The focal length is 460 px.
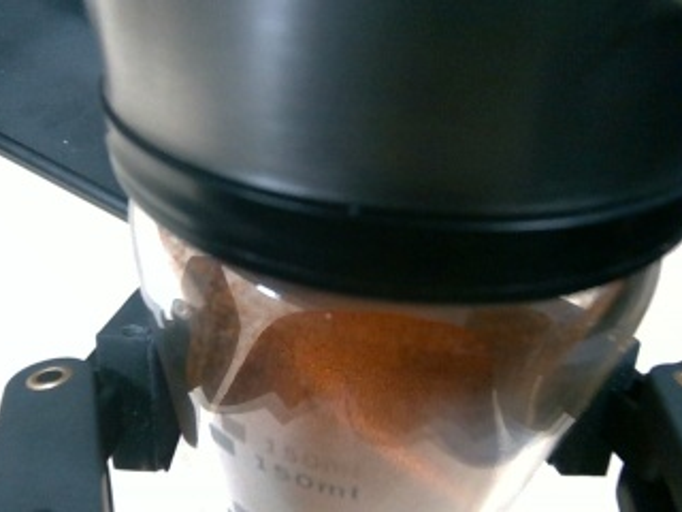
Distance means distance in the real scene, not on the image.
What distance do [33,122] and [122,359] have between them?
191 mm

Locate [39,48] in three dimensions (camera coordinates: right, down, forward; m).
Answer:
(-0.159, -0.110, 0.229)

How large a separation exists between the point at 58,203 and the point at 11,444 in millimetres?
259

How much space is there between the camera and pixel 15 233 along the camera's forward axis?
0.25 metres

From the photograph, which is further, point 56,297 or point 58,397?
point 56,297

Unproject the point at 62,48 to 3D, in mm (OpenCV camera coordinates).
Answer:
(-148, -110, 232)

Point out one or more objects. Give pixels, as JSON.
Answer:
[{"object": "metal lid", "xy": [403, 118]}, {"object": "glass jar", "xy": [363, 393]}]

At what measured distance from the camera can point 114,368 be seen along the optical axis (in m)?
0.07

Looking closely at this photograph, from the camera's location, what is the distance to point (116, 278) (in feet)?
0.82

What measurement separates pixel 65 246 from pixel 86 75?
0.10m

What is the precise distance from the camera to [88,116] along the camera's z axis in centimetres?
21.3

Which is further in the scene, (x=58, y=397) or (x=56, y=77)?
(x=56, y=77)

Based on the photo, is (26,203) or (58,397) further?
(26,203)

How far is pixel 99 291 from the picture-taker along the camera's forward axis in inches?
9.59

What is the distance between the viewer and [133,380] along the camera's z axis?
70 mm

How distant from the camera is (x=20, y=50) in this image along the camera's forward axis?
0.23 m

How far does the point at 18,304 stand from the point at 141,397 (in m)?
0.21

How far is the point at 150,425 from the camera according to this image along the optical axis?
7.1 cm
